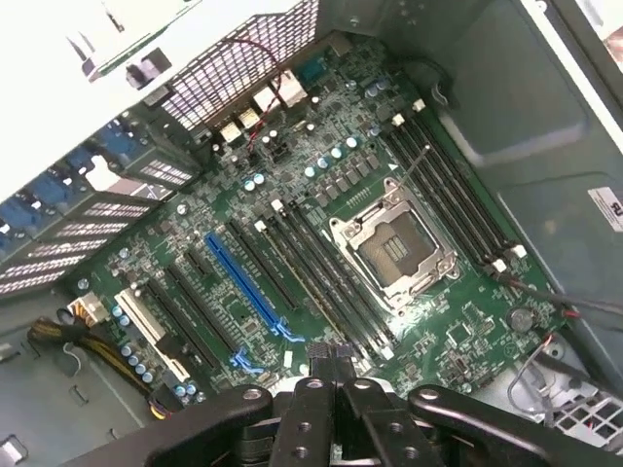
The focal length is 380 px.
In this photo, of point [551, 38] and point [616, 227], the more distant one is point [616, 227].
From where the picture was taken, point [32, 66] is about 310 mm away.
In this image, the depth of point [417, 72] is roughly 299 mm.
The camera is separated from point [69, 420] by 234 mm.
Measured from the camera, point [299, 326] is 317 mm away.
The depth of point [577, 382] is 348 mm.
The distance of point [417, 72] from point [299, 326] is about 224 mm.
